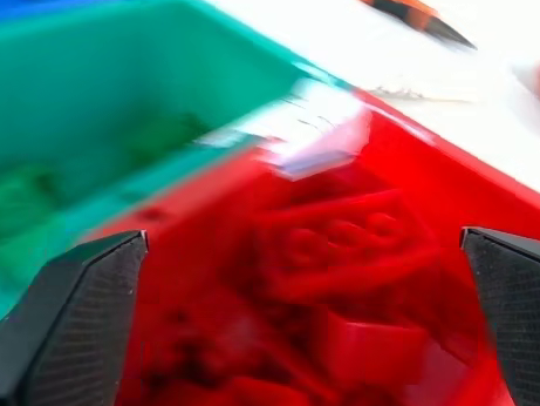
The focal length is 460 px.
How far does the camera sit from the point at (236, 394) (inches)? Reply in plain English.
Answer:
The distance from the camera to the point at (236, 394) is 5.6 in.
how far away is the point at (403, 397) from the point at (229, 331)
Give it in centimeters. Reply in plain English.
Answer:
From the point at (229, 331) to the point at (403, 397) it is 6.5 cm.
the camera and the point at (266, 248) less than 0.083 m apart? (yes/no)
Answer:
no
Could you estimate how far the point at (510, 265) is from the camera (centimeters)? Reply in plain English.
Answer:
Seen from the camera, the point at (510, 265) lies at a depth of 8.2 cm.
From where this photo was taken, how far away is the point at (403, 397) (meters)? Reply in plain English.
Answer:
The point at (403, 397) has a depth from the camera of 0.160 m.
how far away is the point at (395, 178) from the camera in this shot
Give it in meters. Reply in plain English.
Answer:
From the viewpoint of this photo, the point at (395, 178) is 0.215 m away.
